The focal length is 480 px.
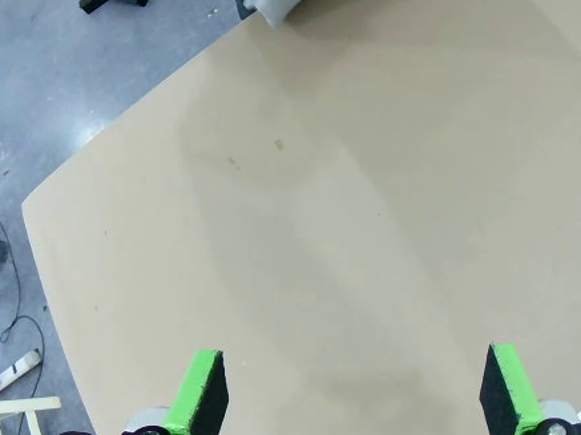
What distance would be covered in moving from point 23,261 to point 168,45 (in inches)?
41.71

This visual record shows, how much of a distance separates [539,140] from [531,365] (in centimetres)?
21.6

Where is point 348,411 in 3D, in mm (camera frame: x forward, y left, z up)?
(429, -56, -184)

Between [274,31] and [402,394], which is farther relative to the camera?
[274,31]

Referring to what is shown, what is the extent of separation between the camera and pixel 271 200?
509 millimetres

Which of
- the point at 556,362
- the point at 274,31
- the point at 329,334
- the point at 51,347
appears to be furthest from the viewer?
the point at 51,347

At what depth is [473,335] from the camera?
1.344 feet

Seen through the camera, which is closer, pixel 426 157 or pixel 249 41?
pixel 426 157

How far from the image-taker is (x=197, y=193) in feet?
1.78

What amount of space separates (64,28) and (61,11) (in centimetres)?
15.1

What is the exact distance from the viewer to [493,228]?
0.43 meters

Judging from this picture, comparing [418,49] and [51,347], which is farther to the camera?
[51,347]

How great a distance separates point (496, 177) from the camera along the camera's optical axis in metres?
0.44

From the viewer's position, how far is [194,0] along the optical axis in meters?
1.81

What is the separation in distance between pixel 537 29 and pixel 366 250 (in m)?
0.31

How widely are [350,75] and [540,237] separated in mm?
266

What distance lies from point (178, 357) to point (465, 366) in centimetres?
29.7

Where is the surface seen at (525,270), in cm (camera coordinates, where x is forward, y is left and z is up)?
(40.8, -21.8, -5.0)

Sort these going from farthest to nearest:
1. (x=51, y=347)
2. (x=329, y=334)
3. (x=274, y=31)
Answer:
(x=51, y=347) → (x=274, y=31) → (x=329, y=334)

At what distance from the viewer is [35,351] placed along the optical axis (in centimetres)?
158.5

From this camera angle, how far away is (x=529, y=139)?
0.43 metres

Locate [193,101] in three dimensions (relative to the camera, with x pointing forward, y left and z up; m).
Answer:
(0.576, 0.120, 0.143)

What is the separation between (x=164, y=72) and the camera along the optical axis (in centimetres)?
174.6
